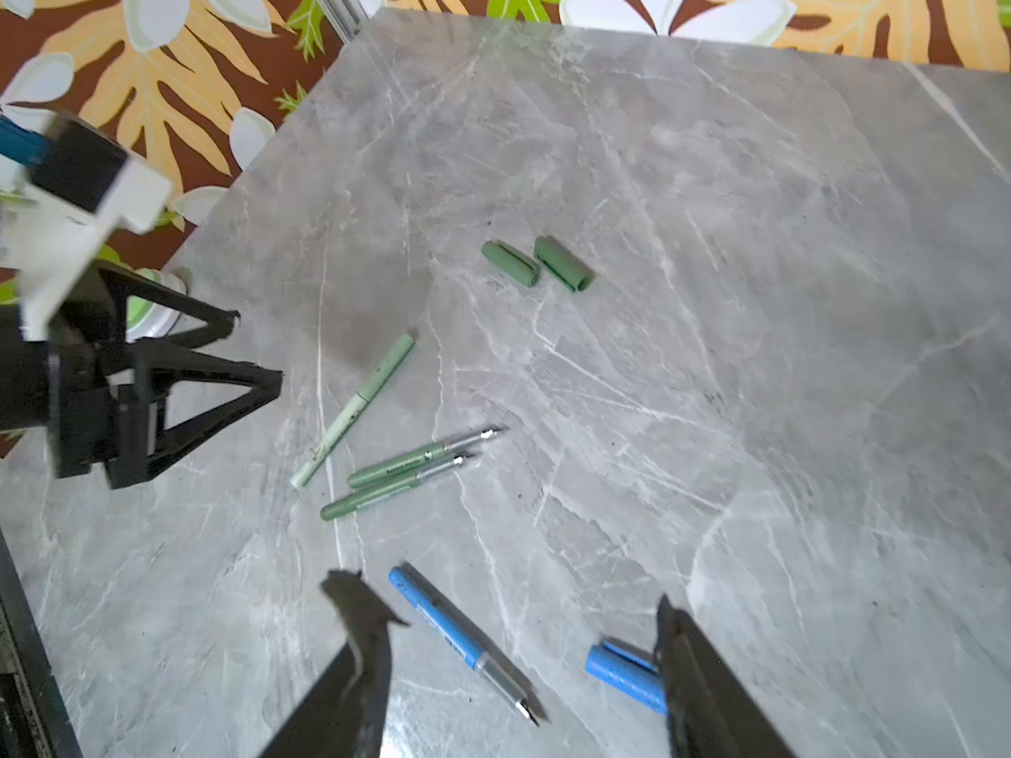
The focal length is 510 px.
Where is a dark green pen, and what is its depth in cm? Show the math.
Location: (426, 454)
Opposite edges: (348, 483), (500, 428)
Apparent span = √((500 − 348)² + (483 − 428)²) = 162 px
Physical span ≈ 11.8 cm
Distance = focal length × physical span / apparent span = 510 × 11.8 / 162 = 37.1 cm
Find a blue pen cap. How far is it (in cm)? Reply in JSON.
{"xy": [613, 665], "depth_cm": 26.3}
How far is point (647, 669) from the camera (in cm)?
26.0
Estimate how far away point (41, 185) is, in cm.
21.8
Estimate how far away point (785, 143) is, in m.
0.372
